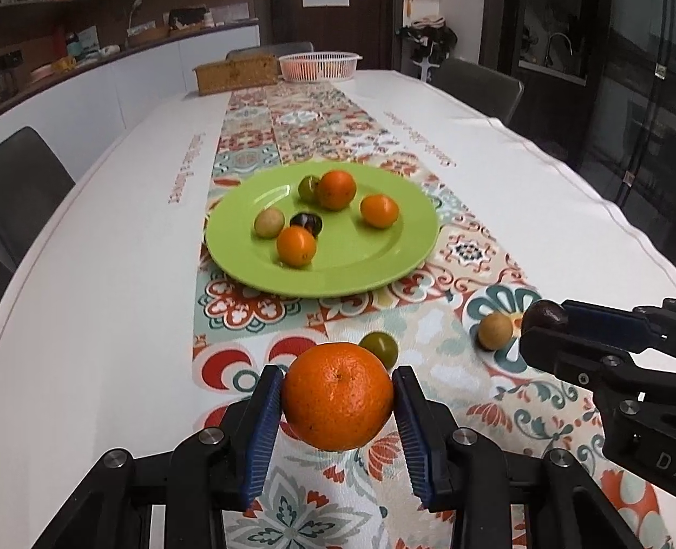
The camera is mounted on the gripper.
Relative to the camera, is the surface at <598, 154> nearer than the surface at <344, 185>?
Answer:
Nope.
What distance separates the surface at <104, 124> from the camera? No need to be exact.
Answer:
129 centimetres.
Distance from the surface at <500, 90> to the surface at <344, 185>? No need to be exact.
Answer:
61 centimetres.
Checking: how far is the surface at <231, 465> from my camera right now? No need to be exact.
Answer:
7 centimetres.
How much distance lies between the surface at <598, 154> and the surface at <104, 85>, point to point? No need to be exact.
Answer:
245 centimetres.
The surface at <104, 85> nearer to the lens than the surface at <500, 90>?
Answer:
Nope.
